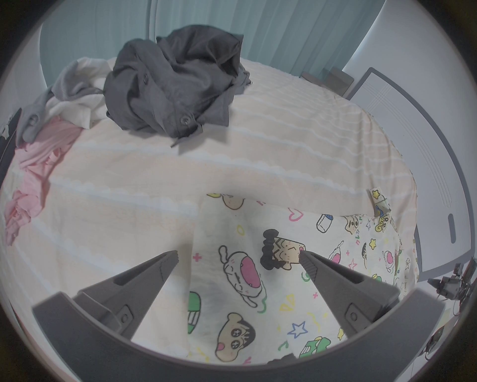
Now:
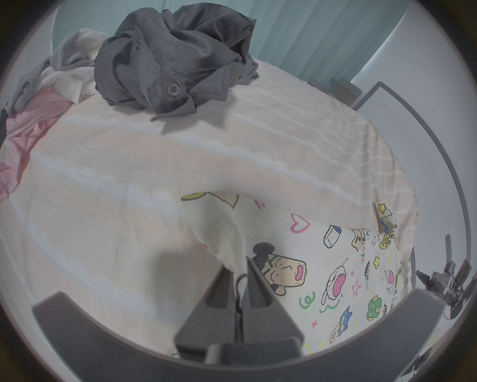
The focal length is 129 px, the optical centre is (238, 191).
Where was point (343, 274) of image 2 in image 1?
[339, 254]
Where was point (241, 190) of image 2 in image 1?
[246, 193]
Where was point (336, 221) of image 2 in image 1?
[327, 210]
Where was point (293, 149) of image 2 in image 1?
[287, 152]
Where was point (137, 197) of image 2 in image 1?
[169, 206]
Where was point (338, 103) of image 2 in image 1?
[331, 95]
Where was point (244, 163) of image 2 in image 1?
[247, 171]
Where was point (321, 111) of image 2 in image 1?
[314, 107]
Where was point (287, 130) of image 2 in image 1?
[281, 135]
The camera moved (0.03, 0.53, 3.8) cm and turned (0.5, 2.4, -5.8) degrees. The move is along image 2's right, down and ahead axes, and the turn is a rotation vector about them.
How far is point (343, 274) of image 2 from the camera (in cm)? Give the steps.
Match in image 1: (339, 254)
Lens distortion: too large to triangulate
Depth by eye ≈ 11.1 cm
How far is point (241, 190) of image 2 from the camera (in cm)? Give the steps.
Match in image 1: (246, 193)
Lens distortion: small
Corrected for the turn = (246, 193) rotated by (-0.5, -2.4, 5.8) degrees = (240, 195)
Parallax in y = 195 - 190 = 5 px, too small to triangulate
Depth by eye ≈ 12.2 cm
